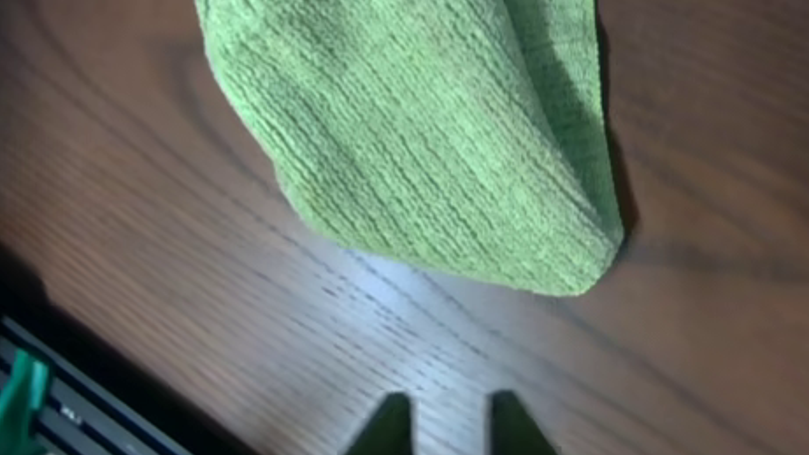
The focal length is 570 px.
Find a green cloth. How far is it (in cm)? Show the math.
Position in the image: (400, 27)
Endpoints: (232, 103), (599, 103)
Apparent size = 599 - 232 = 367 px
Actual size: about 13.9 cm
Distance from the camera = focal length * actual size / apparent size = 570 * 13.9 / 367 = 21.6 cm
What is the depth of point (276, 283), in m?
0.27
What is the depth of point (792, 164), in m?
0.20
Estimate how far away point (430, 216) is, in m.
0.21
